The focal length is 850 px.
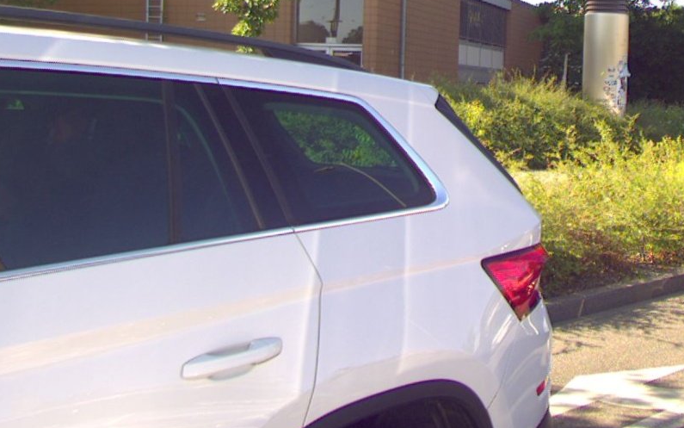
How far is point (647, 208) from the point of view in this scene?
7.44 meters

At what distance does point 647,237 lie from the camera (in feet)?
24.4

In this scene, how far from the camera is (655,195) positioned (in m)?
7.63

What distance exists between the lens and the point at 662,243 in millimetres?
7513

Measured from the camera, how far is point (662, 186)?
311 inches

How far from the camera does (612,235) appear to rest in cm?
707

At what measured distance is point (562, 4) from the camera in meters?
21.2

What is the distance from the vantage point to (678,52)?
39584 mm

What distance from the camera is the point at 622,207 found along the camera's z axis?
7.90m
